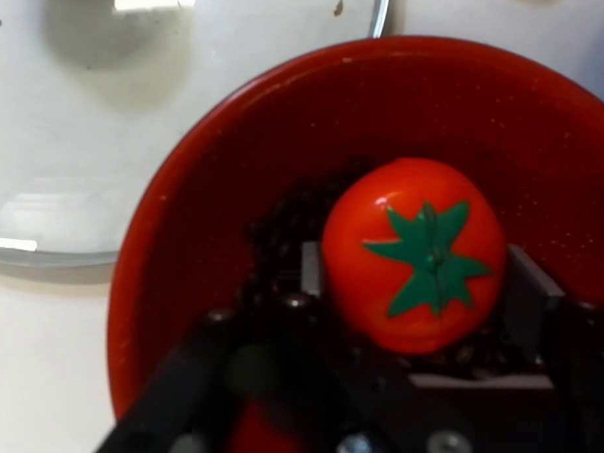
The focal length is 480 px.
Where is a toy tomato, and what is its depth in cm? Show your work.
Position in the image: (412, 244)
Endpoints: (361, 179), (465, 334)
Apparent size = sqrt((465 - 361)^2 + (334 - 179)^2) = 187 px
True size: about 5.5 cm
Depth = focal length * true size / apparent size = 480 * 5.5 / 187 = 14.1 cm
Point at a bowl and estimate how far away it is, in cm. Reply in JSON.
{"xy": [444, 99], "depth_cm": 14.1}
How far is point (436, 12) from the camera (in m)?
0.195
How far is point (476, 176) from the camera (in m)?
0.162
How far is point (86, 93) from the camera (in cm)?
19.3
